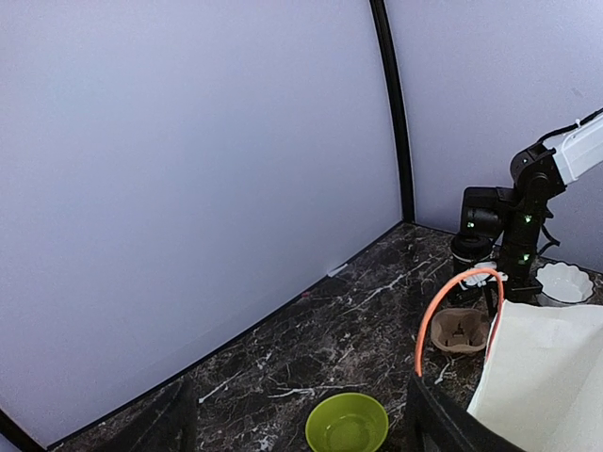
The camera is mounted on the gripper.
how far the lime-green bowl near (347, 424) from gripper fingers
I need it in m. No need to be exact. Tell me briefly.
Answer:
Around 0.40 meters, I'd say.
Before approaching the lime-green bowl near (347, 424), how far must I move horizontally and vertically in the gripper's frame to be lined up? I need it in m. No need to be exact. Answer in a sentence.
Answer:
Go 0.08 meters to the right and 0.34 meters down.
